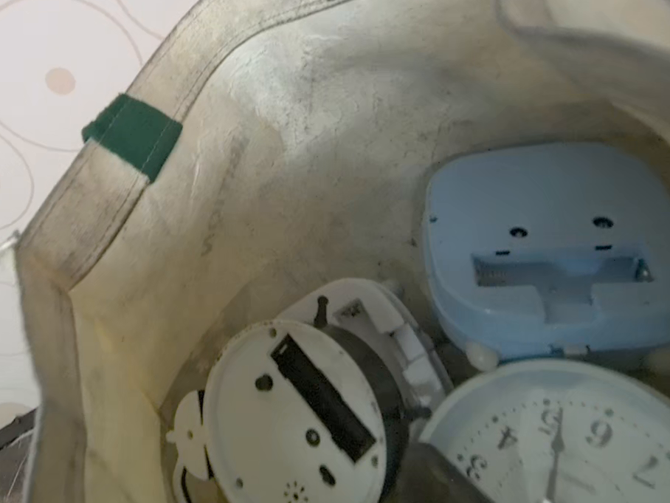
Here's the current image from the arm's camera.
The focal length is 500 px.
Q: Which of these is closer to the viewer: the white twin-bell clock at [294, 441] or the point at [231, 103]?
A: The white twin-bell clock at [294, 441]
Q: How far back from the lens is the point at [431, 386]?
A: Roughly 26.4 cm
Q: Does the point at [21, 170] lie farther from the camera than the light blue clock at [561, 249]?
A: Yes
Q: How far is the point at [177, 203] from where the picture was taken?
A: Roughly 23.5 cm
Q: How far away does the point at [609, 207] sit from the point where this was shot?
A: Roughly 24.3 cm
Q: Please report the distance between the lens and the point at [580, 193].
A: Roughly 24.7 cm
